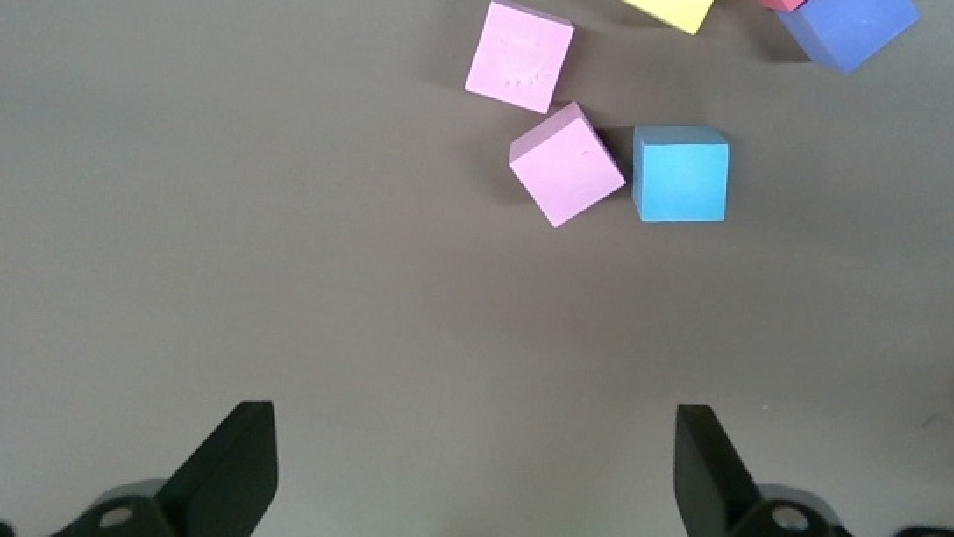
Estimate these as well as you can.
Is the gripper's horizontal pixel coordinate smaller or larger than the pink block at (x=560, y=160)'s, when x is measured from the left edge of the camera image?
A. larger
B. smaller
B.
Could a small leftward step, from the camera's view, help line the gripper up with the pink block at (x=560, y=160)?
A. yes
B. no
B.
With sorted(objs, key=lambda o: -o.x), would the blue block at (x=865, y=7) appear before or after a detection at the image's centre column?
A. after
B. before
B.
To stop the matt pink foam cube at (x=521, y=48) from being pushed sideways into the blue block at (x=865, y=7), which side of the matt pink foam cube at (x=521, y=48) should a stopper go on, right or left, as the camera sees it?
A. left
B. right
B.
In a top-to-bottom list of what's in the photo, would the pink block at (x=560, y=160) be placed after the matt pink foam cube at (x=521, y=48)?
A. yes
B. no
A.
